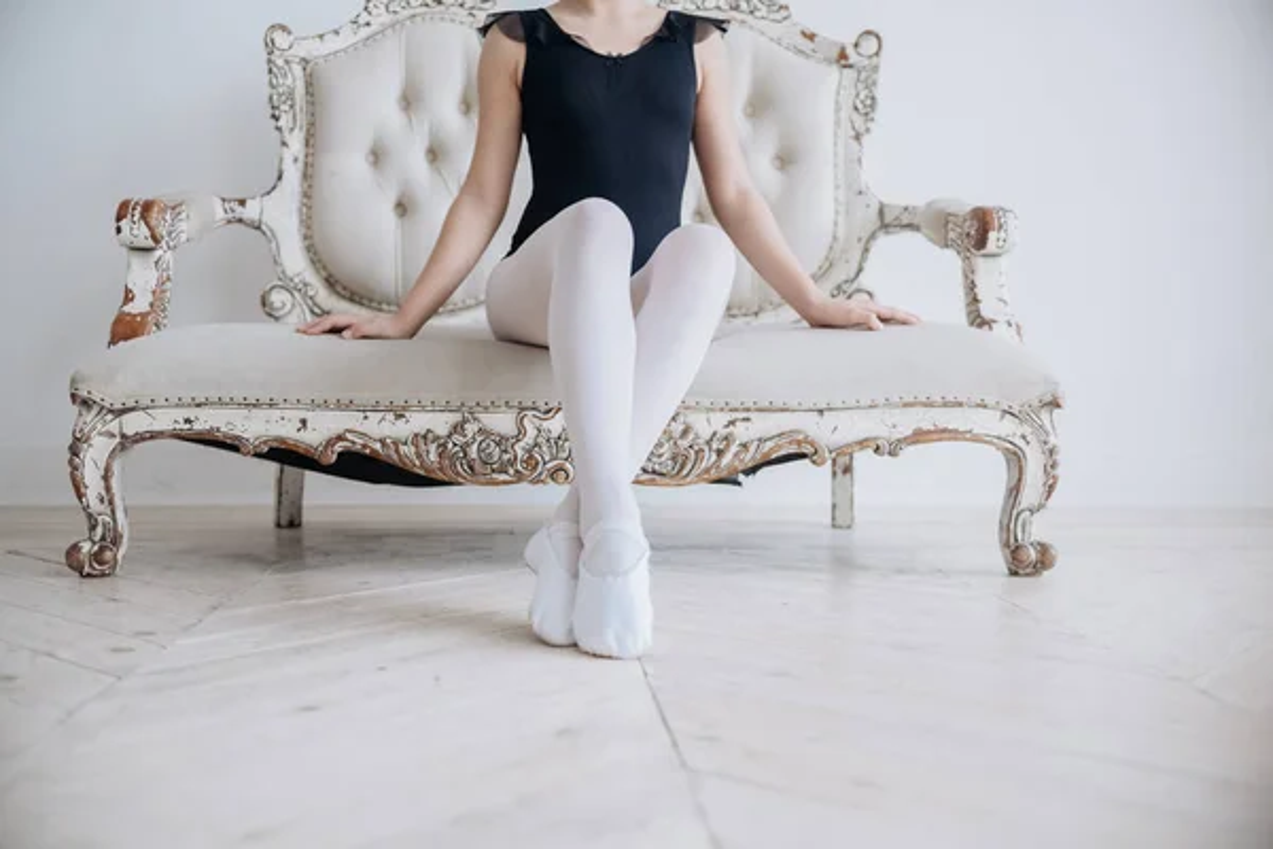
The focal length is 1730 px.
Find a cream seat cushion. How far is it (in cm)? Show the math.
Position in the image: (529, 374)
Opposite edges: (71, 383), (1047, 374)
Size in the image = √((1047 - 71)² + (383 - 374)²) = 976 px
True size ≈ 140.0 cm
Depth = focal length · true size / size in the image = 1730 · 140.0 / 976 = 248.2 cm
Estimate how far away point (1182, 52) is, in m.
3.509
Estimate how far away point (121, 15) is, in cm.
340.9
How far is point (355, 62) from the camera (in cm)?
309.0
